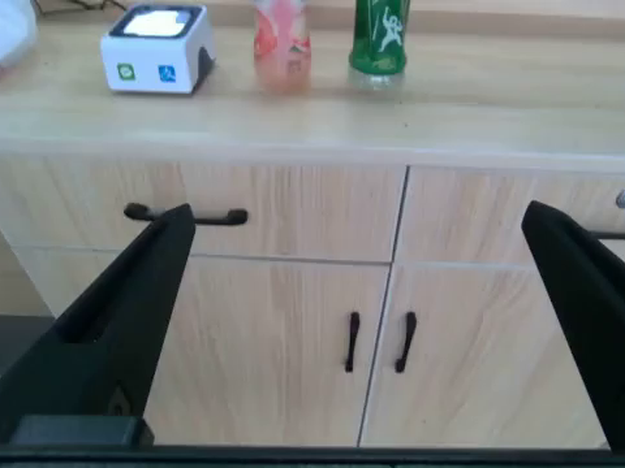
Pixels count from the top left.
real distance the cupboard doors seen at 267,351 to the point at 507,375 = 42.4 centimeters.
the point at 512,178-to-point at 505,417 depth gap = 42.3 centimeters.
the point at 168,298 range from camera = 10.4 centimeters.
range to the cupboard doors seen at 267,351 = 69.2 centimeters.
